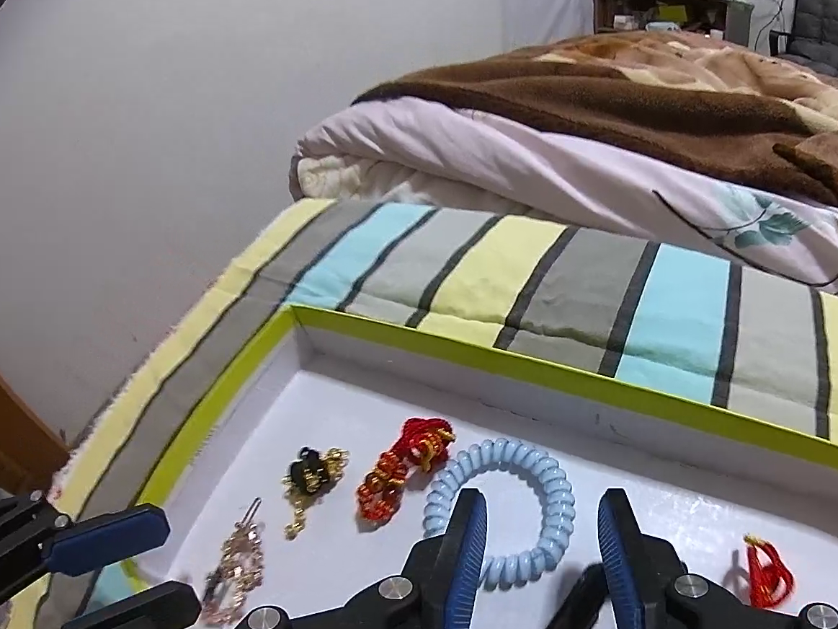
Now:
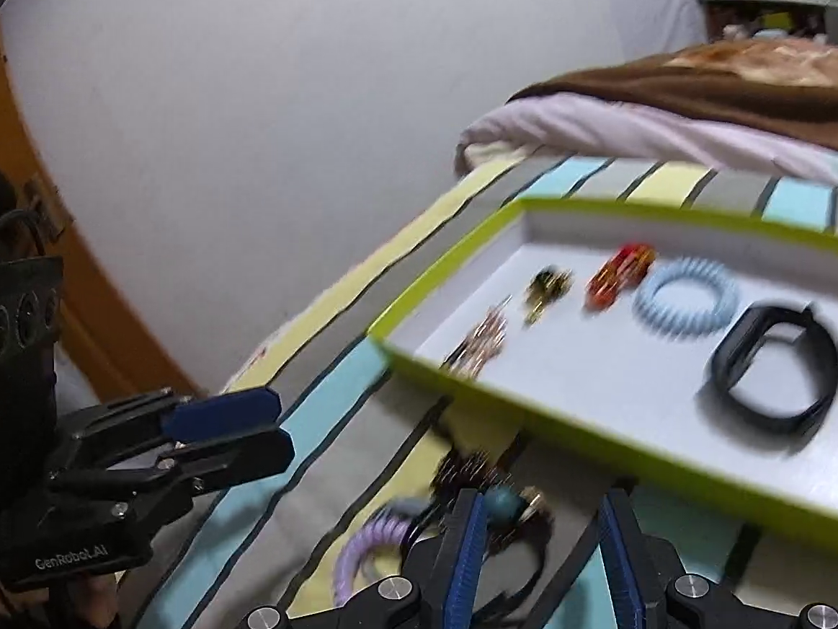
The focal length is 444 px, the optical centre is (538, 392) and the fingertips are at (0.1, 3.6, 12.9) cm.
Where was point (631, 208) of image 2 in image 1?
[429, 342]
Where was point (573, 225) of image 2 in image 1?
[357, 352]
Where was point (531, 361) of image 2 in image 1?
[296, 590]
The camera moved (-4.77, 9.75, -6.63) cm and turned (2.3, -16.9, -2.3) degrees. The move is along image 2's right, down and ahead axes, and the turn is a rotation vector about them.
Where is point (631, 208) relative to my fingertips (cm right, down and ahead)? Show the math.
Same point in image 1: (429, 342)
Lens distortion: too large to triangulate
Depth by eye ≈ 24.7 cm
Right of the camera ≈ 5.6 cm
Down from the camera ≈ -11.1 cm
Offset = (right, down, depth) - fingertips = (5.6, -11.1, 24.7) - (0.1, 3.6, 12.9) = (5.5, -14.7, 11.8) cm
Between the fingers? no
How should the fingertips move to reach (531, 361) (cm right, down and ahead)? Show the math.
Same point in image 1: (296, 590)
Lens distortion: too large to triangulate
Depth by eye ≈ 22.1 cm
Right of the camera = (x - centre x) × depth / focal length = (531 - 538) × 22.1 / 444 = -0.3 cm
Down from the camera = (y - centre y) × depth / focal length = (361 - 392) × 22.1 / 444 = -1.5 cm
Offset = (right, down, depth) - fingertips = (-0.3, -1.5, 22.1) - (0.1, 3.6, 12.9) = (-0.4, -5.1, 9.2) cm
Between the fingers? no
